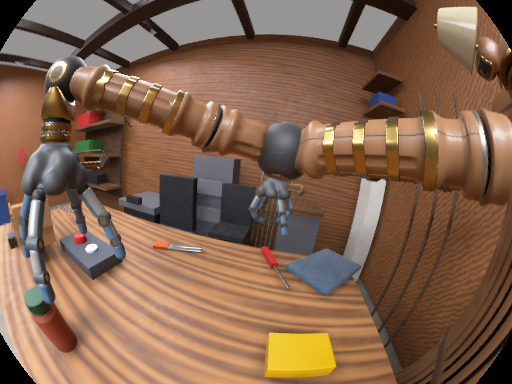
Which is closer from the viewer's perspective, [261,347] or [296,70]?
[261,347]

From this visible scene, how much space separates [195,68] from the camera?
6.890 feet

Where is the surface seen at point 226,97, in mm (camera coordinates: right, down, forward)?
(-396, -1267, 2105)

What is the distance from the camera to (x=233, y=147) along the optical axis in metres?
0.267

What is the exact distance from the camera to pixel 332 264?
65.7 cm

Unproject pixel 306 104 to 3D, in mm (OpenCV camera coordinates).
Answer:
(631, -1093, 1950)

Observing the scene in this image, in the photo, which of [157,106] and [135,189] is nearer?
[157,106]

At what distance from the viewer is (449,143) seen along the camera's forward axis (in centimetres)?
8.9

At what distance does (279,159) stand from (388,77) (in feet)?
6.136

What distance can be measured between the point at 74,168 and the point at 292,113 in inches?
86.36

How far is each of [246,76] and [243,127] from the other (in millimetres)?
2279

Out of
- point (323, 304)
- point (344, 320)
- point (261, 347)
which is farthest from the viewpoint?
point (323, 304)

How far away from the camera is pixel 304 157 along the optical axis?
23.7 centimetres

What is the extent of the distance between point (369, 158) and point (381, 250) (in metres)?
1.895

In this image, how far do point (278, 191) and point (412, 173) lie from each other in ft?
1.648

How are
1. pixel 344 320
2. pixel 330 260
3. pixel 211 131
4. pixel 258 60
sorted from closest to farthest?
1. pixel 211 131
2. pixel 344 320
3. pixel 330 260
4. pixel 258 60

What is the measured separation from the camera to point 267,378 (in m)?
0.212

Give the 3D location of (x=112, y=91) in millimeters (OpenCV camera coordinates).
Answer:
(-194, -136, 153)

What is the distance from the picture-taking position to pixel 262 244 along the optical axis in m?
2.342

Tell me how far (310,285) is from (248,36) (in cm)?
280.4

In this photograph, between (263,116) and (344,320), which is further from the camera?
(263,116)

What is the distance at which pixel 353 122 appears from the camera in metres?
0.195

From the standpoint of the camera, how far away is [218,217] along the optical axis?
183.2cm
